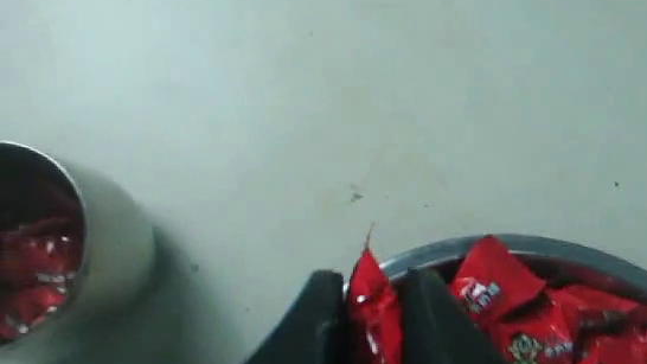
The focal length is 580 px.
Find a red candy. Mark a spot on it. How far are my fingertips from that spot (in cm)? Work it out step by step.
Where the fingertips would meet: pixel (375, 311), depth ≈ 12.0 cm
Red candy: pixel (493, 285), depth ≈ 21.6 cm
Ahead = object depth - fingertip depth = 21.6 - 12.0 = 9.6 cm
Right of the fingertips ≈ 4.3 cm
Down from the fingertips ≈ 1.6 cm
Total distance = √(ahead² + right² + down²) = √(9.6² + 4.3² + 1.6²) = 10.6 cm
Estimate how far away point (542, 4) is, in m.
0.300
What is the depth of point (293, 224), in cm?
26.4
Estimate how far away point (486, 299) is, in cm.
21.5
